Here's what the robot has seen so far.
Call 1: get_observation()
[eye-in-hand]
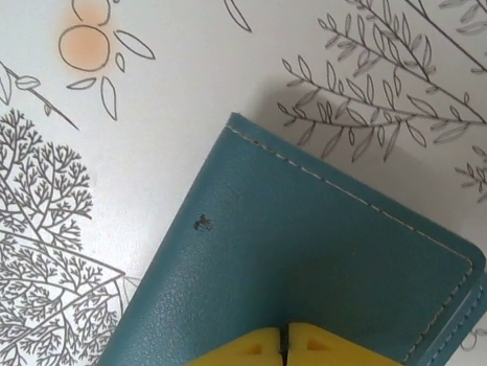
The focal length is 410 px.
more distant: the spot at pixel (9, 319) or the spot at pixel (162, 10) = spot at pixel (9, 319)
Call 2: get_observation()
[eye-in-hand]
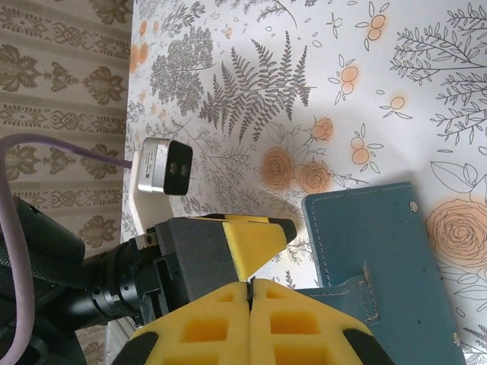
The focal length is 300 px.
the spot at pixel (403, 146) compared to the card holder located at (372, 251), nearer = card holder located at (372, 251)
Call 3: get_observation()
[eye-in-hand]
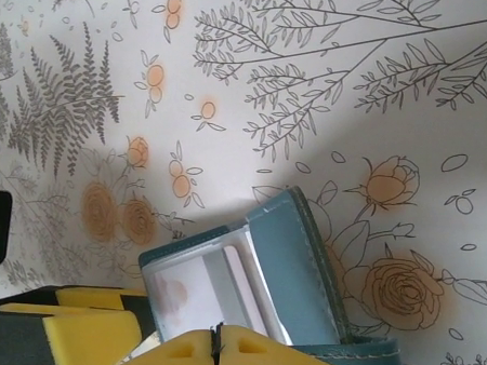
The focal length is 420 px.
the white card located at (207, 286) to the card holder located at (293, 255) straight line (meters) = 0.05
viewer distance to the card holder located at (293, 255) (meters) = 0.15
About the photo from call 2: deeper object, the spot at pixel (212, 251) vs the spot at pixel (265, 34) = spot at pixel (265, 34)
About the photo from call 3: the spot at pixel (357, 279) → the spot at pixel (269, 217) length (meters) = 0.04
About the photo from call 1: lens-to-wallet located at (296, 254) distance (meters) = 0.09
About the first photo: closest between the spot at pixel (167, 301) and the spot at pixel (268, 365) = spot at pixel (268, 365)
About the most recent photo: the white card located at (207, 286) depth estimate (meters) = 0.18
